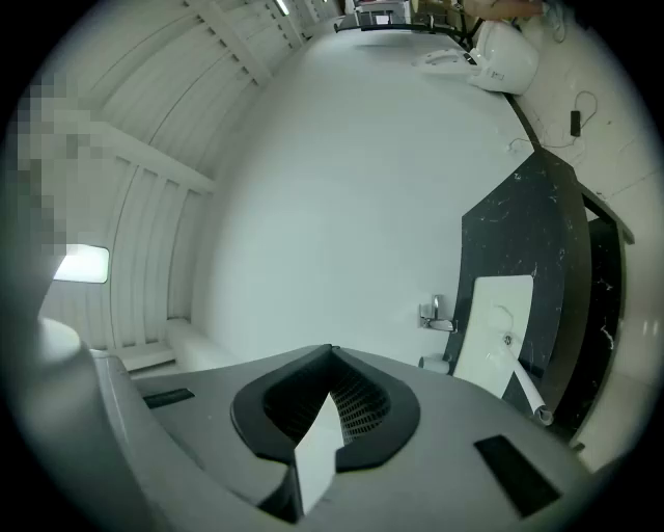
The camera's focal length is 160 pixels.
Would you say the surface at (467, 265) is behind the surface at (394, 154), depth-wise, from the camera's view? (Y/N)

N.

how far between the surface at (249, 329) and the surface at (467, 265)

1359 millimeters.

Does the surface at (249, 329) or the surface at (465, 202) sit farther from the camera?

The surface at (249, 329).

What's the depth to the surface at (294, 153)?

1058 millimeters.

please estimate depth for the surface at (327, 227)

901 millimeters.

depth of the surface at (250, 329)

984 millimeters.

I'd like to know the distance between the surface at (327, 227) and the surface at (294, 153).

727 millimeters.

